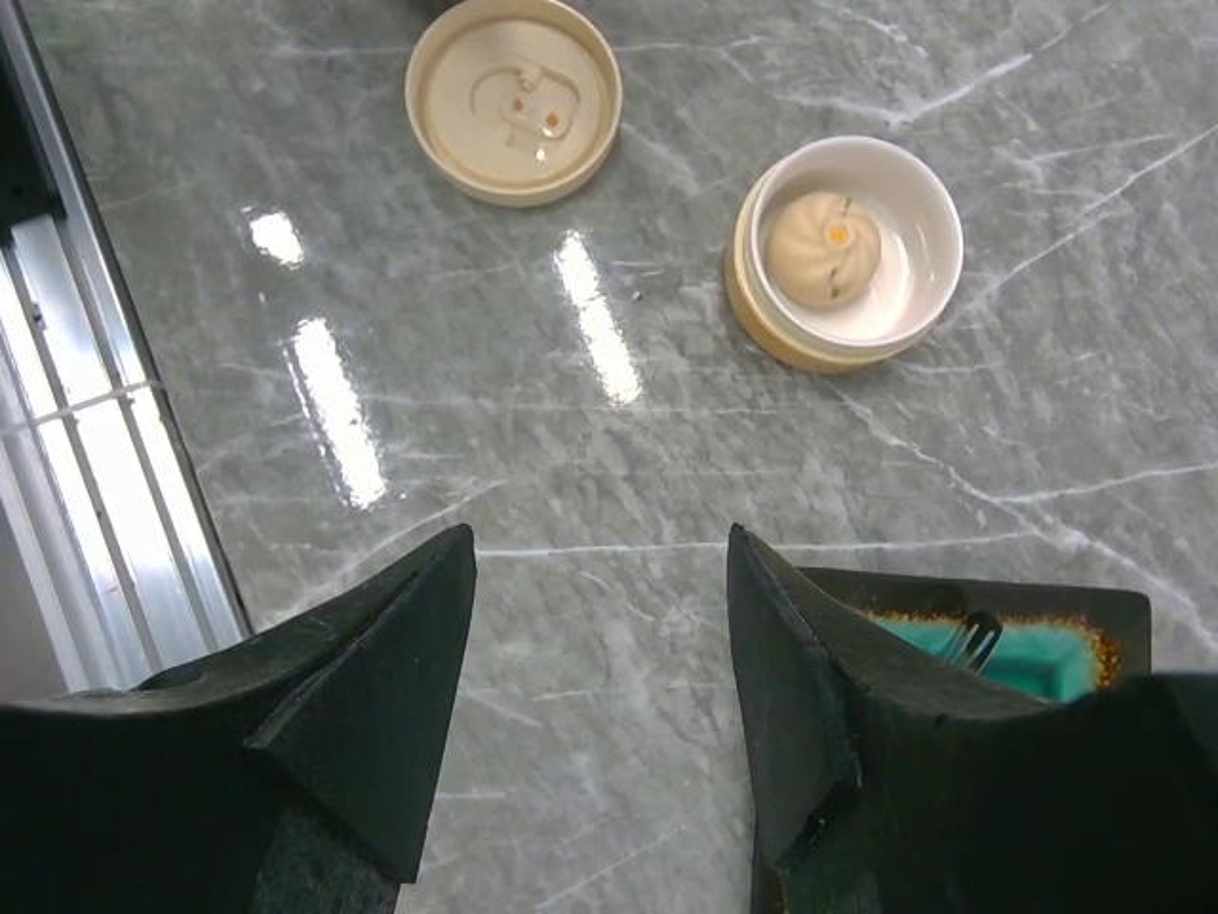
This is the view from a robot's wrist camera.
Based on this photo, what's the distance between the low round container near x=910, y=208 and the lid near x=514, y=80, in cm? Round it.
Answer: roughly 23cm
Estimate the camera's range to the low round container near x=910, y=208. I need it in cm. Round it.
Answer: I'd estimate 39cm.
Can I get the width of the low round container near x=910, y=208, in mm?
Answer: 117mm, roughly.
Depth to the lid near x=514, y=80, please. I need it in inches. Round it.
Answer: Somewhere near 16in.
